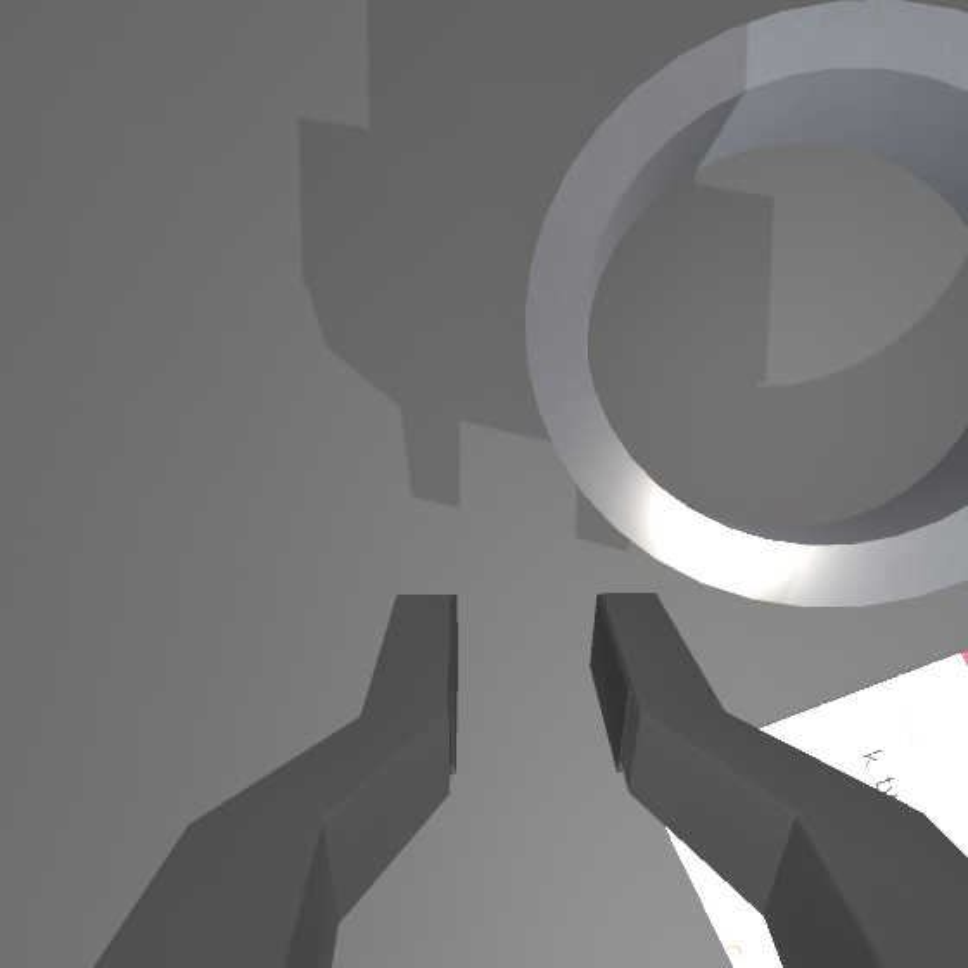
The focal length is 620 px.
Verify: TCP axis passes within 0.04 metres of the roll of tape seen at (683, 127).
no
what in-plane offset gets the end effector aligned with point (49, 203) in the wrist cam view
Give it in metres. Answer in a sentence.
Shift it 0.113 metres left and 0.069 metres up.
Does the TCP fall short of point (384, 524) after 0.08 metres along its heading?
no
So is point (384, 524) left of the fingers, or right of them? Tell me briefly.
Left, that's it.
Relative to the hand, does point (45, 177) fall on the left or right? Tell me briefly.
Left for point (45, 177).
Measured only along the gripper's pointing direction, how far away from the fingertips is the roll of tape? Give it in metres. Tell me briefly.
Estimated 0.028 metres.
